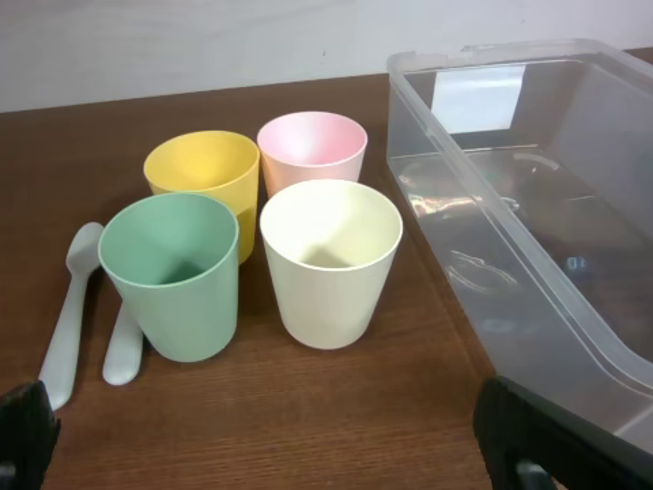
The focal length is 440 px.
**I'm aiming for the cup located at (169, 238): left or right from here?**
left

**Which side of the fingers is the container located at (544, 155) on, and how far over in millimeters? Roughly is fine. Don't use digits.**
right by two hundred sixty-five millimetres

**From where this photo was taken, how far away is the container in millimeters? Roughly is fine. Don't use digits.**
four hundred twenty-three millimetres

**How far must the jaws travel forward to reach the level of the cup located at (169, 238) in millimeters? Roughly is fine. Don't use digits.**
one hundred eighty-three millimetres

